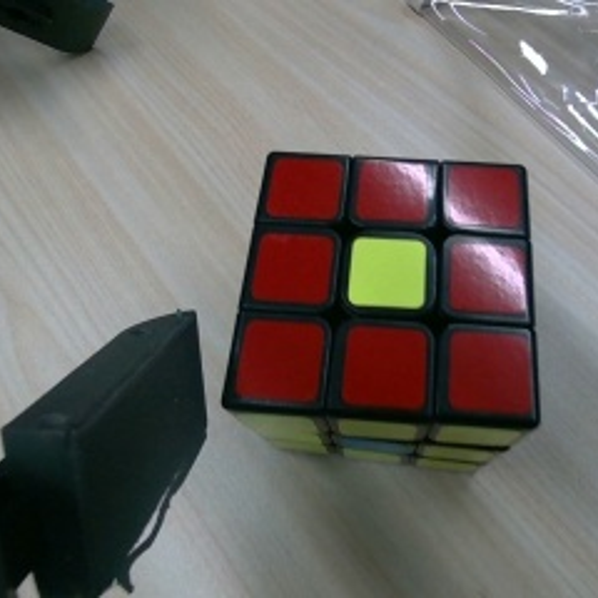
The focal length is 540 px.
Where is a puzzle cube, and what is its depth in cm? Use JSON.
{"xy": [384, 292], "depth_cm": 10.1}
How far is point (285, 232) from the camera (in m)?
0.11
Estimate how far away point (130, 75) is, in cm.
20.0
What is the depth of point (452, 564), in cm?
13.4
